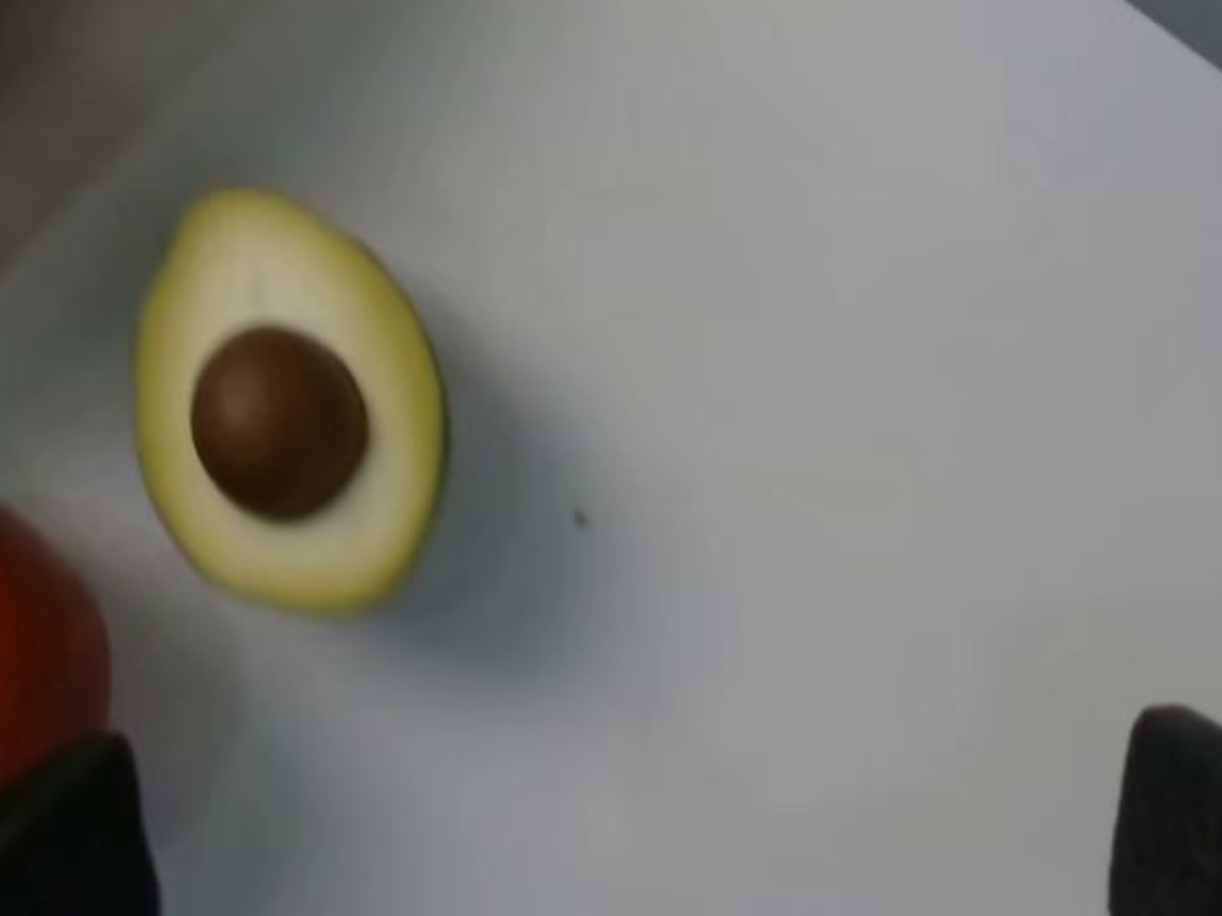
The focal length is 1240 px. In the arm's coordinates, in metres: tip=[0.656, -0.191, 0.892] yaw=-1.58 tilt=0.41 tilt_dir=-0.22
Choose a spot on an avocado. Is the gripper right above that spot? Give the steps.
Avocado: pixel (288, 383)
Going straight down, the gripper lands at: (558, 570)
Offset right in the image ≈ -0.053 m
Offset up in the image ≈ 0.041 m
Image right, in the arm's axes = (cos(yaw), sin(yaw)) = (cos(-1.58), sin(-1.58)) = (-0.009, -1.000)
Image up, in the arm's axes = (-sin(yaw), cos(yaw)) = (1.000, -0.009)
Move = offset right × image right + offset up × image up = -0.053 × (-0.009, -1.000) + 0.041 × (1.000, -0.009) = (0.041, 0.053) m
Target = tip + move = (0.656, -0.191) + (0.041, 0.053) = (0.697, -0.138) m
Distance to move = √(0.041² + 0.053²) = 0.067 m
Lined up (within 0.02 m)? 0.067 ≥ 0.02, so no
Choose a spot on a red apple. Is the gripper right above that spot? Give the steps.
Red apple: pixel (25, 635)
Going straight down, the gripper lands at: (558, 570)
Offset right in the image ≈ -0.095 m
Offset up in the image ≈ -0.004 m
Image right, in the arm's axes = (cos(yaw), sin(yaw)) = (cos(-1.58), sin(-1.58)) = (-0.009, -1.000)
Image up, in the arm's axes = (-sin(yaw), cos(yaw)) = (1.000, -0.009)
Move = offset right × image right + offset up × image up = -0.095 × (-0.009, -1.000) + (-0.004) × (1.000, -0.009) = (-0.003, 0.095) m
Target = tip + move = (0.656, -0.191) + (-0.003, 0.095) = (0.653, -0.096) m
Distance to move = √((-0.003)² + 0.095²) = 0.095 m
Lined up (within 0.02 m)? 0.095 ≥ 0.02, so no
